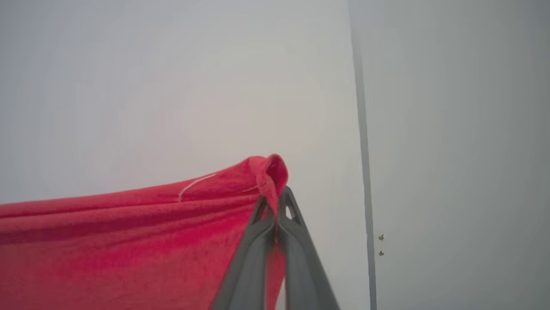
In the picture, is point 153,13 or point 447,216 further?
point 447,216

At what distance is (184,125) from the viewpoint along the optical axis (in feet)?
1.285

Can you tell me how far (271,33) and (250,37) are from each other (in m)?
0.051

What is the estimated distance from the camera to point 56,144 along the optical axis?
1.297ft

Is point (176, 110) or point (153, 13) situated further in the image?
point (176, 110)

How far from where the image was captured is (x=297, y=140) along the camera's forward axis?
1.361 feet

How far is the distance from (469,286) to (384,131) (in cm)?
37.1

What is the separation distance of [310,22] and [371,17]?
155mm

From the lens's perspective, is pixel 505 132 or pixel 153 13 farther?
pixel 505 132

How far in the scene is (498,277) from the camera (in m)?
0.416

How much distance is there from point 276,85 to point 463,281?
1.806ft

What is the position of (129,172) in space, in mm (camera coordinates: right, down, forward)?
(-301, 2, 434)

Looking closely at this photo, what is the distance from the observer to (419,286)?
1.434 ft

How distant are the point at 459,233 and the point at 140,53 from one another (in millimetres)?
648

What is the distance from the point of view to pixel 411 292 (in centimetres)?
44.0

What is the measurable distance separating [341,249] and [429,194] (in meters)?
0.192

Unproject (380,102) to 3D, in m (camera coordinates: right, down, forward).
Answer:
(0.214, -0.139, 0.425)

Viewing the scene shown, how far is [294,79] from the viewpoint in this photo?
1.265 ft

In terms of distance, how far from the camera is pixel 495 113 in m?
0.378

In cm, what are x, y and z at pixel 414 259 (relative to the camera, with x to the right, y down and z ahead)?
(28.9, 18.2, 43.2)

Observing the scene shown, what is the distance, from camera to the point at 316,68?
38.8cm
